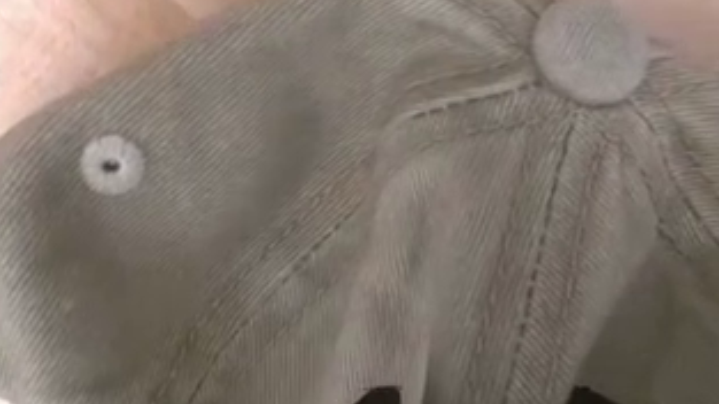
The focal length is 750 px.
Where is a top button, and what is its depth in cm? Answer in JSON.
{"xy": [591, 56], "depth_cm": 10.4}
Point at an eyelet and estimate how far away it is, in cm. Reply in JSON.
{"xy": [113, 161], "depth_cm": 10.8}
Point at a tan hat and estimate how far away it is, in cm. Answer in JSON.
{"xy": [407, 189], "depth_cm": 10.9}
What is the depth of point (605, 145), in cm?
10.5
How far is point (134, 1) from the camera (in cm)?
12.6
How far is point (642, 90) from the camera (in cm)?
10.6
